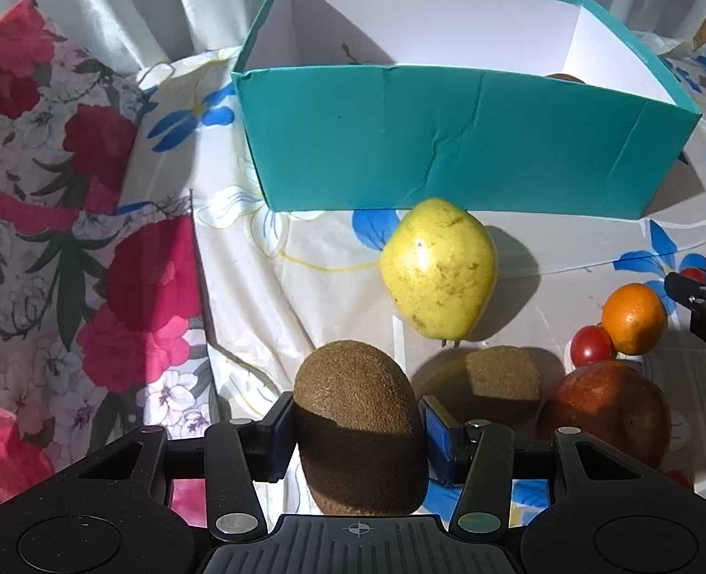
1. Depth estimate for the point at (x=430, y=306), please.
0.194 m
2. Depth estimate for the point at (x=699, y=327), please.
0.163 m
3. Depth estimate for the point at (x=151, y=450), please.
0.081 m
